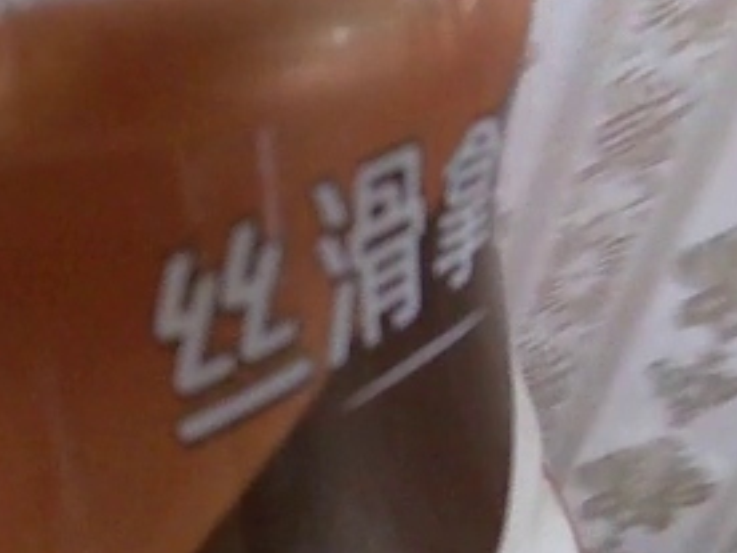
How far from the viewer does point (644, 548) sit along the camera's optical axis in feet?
1.839

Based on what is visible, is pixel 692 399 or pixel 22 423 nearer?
pixel 22 423

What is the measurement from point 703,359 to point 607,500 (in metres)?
0.102

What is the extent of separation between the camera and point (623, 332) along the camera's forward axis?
470 millimetres

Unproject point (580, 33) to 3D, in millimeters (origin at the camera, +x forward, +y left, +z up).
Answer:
(384, -75, 87)

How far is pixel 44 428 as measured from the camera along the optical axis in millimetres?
53

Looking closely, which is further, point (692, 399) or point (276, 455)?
point (692, 399)

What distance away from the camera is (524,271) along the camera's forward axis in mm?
451

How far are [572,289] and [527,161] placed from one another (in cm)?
6.8

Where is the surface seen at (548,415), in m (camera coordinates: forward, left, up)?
(0.503, -0.084, -0.066)

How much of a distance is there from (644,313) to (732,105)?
0.336ft

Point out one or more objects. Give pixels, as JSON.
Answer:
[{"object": "brown-labelled bottle", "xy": [145, 329]}]

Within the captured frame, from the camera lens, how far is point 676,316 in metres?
0.464

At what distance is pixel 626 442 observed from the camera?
1.680ft

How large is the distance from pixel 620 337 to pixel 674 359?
1.06 inches

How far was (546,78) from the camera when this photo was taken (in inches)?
15.56

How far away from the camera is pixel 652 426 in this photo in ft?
1.656
